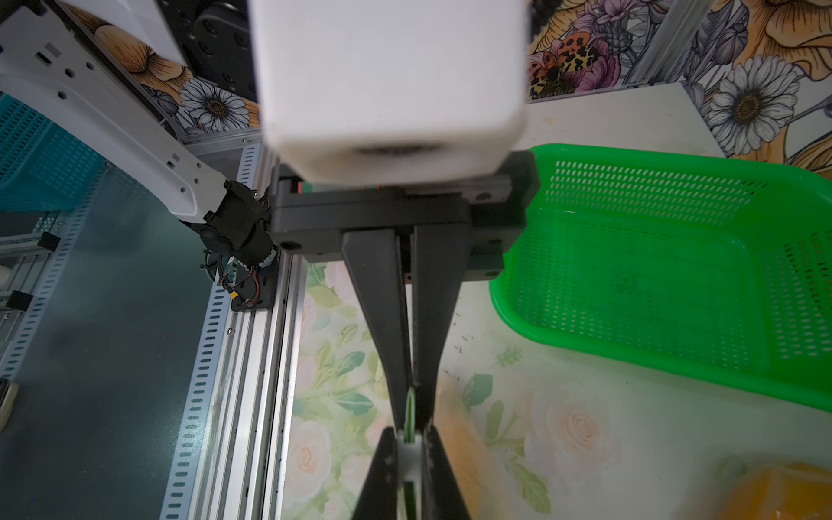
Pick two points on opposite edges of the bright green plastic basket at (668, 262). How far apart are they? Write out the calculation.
True size ≈ 25.3 cm
Opposite edges: (656, 368), (706, 157)
Size in pixels = √((706 − 656)² + (368 − 157)²) = 217 px
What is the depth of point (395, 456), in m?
0.081
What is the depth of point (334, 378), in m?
0.411
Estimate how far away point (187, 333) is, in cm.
46.9
